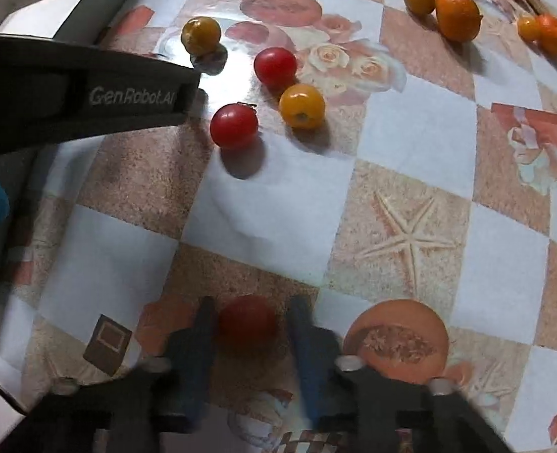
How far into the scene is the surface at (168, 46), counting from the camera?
160 mm
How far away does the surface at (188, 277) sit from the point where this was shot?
132 mm
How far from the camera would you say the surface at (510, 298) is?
127 mm
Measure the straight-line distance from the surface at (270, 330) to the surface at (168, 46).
170 mm
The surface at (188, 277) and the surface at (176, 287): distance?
7 mm
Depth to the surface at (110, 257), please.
134 mm
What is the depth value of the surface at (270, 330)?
117 mm
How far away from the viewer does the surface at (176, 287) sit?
131 mm
